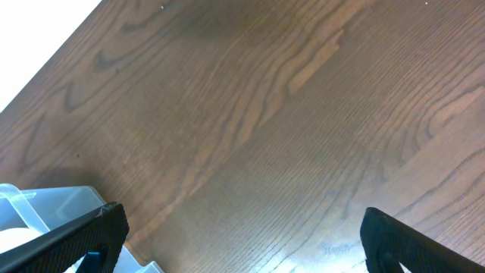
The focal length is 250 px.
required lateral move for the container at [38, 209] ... left
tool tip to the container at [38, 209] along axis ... 16.7cm
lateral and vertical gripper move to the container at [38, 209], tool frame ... left 25.6cm, down 14.2cm
